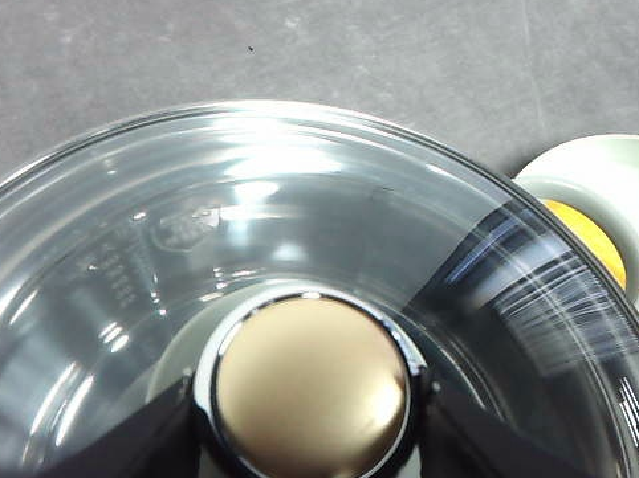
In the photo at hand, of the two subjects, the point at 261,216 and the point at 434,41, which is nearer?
the point at 261,216

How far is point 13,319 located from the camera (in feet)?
0.58

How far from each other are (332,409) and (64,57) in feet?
1.18

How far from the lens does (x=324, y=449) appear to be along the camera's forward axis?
0.11m

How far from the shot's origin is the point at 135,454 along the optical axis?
9.0cm

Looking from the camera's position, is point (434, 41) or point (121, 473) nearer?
point (121, 473)

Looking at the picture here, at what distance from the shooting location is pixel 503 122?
0.41 meters

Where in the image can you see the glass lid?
[138,254]

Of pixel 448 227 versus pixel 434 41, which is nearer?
pixel 448 227

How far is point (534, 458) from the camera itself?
3.51 inches

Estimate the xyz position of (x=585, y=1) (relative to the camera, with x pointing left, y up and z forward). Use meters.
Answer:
(-0.199, 0.178, 0.467)

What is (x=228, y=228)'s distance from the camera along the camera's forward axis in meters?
0.20

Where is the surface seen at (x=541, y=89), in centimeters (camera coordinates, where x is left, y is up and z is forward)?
(-15.2, 10.2, 42.2)

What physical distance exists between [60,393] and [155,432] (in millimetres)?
110

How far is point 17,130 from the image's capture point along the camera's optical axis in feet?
1.20

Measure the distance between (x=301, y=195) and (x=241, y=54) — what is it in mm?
243

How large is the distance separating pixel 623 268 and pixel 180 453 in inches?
7.67

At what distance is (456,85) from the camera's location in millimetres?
417
